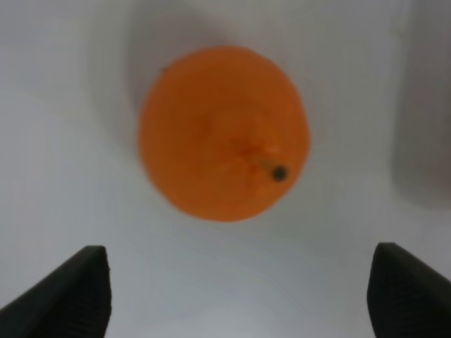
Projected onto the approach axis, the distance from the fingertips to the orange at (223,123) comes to 0.077 m.
